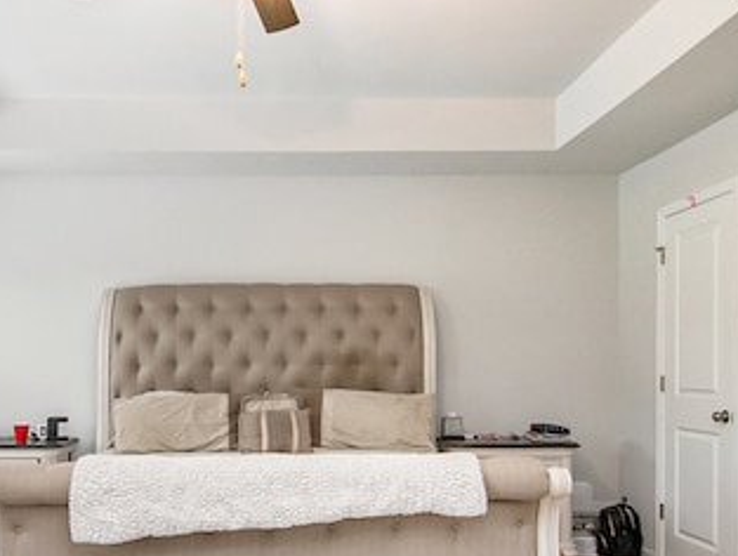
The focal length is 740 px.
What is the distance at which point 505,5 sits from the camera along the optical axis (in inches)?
143

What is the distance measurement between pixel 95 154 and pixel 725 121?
138 inches

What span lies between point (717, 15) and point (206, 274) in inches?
123

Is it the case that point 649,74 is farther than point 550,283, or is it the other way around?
point 550,283

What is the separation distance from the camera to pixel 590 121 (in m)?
4.38

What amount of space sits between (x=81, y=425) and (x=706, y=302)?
152 inches

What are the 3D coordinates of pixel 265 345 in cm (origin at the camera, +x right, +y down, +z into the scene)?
(-69, 44, 476)

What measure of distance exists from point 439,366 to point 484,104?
5.51 feet

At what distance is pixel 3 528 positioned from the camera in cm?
225

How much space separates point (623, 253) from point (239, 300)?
264 centimetres

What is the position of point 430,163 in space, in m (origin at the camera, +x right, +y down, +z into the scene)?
(0.36, -0.71, 5.01)

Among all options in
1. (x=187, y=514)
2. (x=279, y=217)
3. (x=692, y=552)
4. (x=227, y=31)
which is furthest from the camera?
(x=279, y=217)

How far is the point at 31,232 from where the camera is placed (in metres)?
4.85

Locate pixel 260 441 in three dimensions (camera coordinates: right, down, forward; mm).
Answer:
(-649, 973, 4254)

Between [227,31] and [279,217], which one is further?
[279,217]

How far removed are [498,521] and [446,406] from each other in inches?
101

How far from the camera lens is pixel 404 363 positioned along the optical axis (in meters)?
4.89

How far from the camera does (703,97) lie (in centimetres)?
405

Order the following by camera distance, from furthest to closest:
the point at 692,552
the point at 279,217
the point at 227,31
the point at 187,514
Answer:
the point at 279,217 → the point at 692,552 → the point at 227,31 → the point at 187,514

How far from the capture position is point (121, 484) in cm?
224

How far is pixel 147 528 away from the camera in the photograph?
2231 mm

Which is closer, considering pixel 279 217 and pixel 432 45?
pixel 432 45

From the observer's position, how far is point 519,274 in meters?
5.34
